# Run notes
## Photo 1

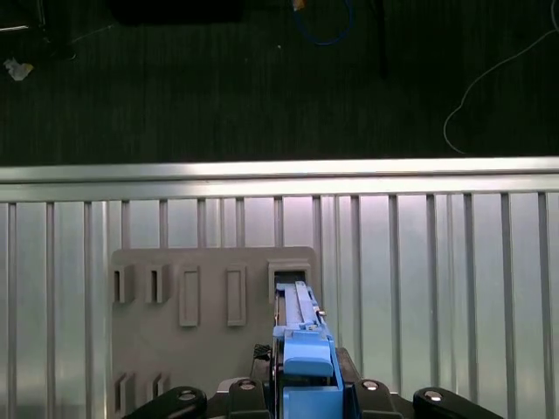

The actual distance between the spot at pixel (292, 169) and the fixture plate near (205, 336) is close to 193 millimeters.
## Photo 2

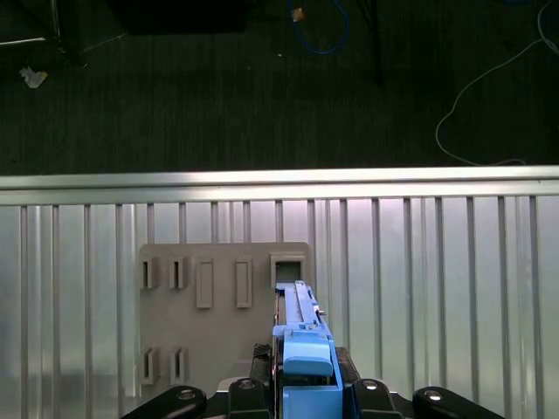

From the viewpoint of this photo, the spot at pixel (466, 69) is 1301 millimeters away.
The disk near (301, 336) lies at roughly 136 millimeters from the camera.
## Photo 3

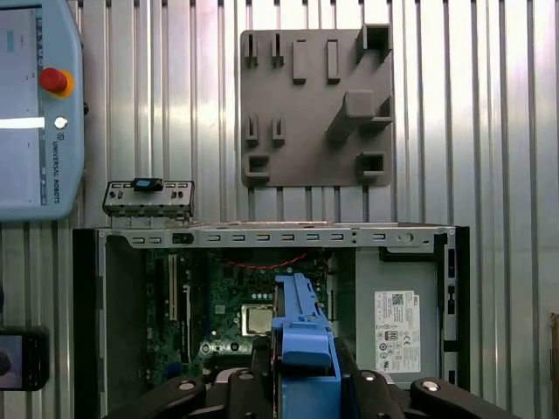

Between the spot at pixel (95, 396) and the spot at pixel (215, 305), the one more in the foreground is the spot at pixel (95, 396).
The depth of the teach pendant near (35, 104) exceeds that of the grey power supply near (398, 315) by 120 millimeters.
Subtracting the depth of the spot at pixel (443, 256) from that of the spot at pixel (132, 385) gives 84 millimeters.
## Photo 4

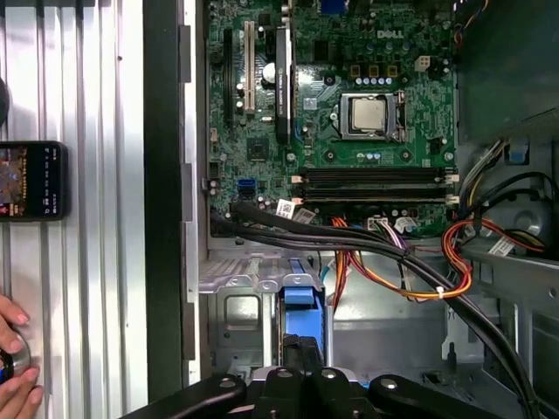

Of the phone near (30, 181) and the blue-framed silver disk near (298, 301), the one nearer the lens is the blue-framed silver disk.
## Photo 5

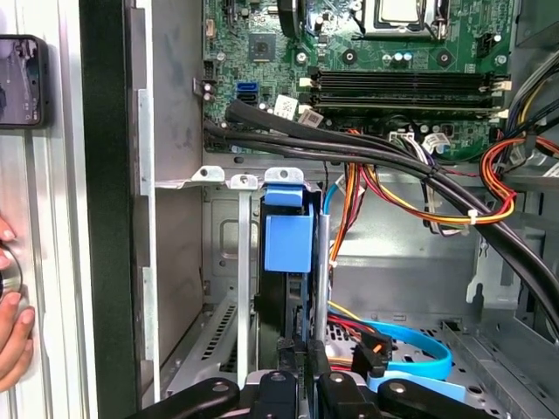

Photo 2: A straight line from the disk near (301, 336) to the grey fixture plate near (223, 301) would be 296 millimeters long.
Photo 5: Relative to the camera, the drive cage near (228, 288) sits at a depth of 321 millimeters.
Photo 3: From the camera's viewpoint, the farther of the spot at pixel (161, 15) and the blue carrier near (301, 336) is the spot at pixel (161, 15).
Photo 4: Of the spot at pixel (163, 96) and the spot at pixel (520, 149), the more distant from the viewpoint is the spot at pixel (520, 149).
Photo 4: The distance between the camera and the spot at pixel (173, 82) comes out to 181 millimeters.
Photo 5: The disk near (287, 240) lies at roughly 157 millimeters from the camera.
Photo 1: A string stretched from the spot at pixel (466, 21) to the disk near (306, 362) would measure 1503 millimeters.
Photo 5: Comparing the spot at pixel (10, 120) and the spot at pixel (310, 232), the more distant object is the spot at pixel (10, 120).
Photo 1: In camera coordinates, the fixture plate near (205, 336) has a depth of 347 millimeters.
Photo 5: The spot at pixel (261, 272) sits 163 millimeters from the camera.
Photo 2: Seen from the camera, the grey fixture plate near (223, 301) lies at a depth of 416 millimeters.
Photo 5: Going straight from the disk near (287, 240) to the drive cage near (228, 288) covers 181 millimeters.
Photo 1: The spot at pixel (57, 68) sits 1190 millimeters from the camera.
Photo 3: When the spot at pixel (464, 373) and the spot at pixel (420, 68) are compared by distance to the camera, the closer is the spot at pixel (464, 373).
